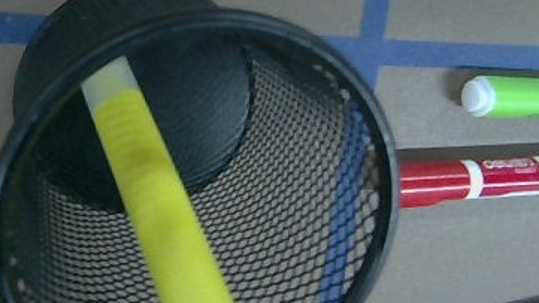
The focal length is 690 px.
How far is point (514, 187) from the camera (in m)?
0.266
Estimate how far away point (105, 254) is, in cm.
21.4
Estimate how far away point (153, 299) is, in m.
0.200
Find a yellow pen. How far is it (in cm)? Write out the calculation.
Position in the image: (163, 235)
Edge pixels: (146, 259), (203, 234)
Span in the image = sqrt((203 - 146)**2 + (259 - 234)**2) = 62 px
True span ~ 1.3 cm
Depth = focal length * true span / span in the image = 690 * 1.3 / 62 = 14.5 cm
